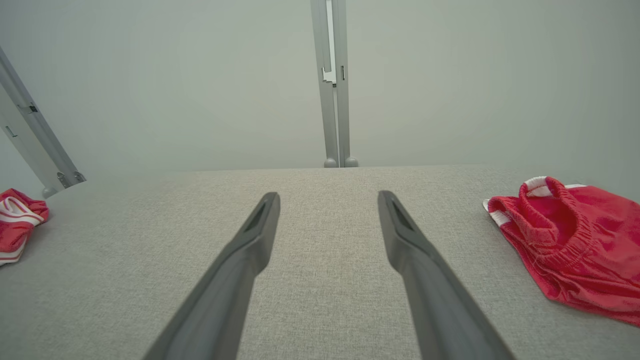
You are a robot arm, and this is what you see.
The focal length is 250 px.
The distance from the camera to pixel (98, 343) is 21.6 cm.
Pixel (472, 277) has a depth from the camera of 23.9 cm.
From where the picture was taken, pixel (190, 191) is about 43.2 cm away.
